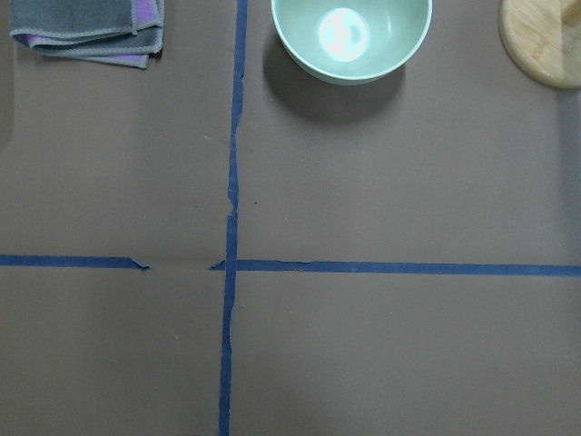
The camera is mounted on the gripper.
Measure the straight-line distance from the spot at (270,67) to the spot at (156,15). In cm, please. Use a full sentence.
The spot at (270,67) and the spot at (156,15) are 11.7 cm apart.
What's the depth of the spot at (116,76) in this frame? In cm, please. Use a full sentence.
The spot at (116,76) sits 39.2 cm from the camera.
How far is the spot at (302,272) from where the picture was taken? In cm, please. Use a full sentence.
The range from the camera to the spot at (302,272) is 38.3 cm.
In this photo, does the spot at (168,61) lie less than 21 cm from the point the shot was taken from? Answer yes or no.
no
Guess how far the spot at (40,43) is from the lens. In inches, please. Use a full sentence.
In this image, the depth of the spot at (40,43) is roughly 14.9 in.
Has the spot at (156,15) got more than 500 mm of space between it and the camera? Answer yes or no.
no
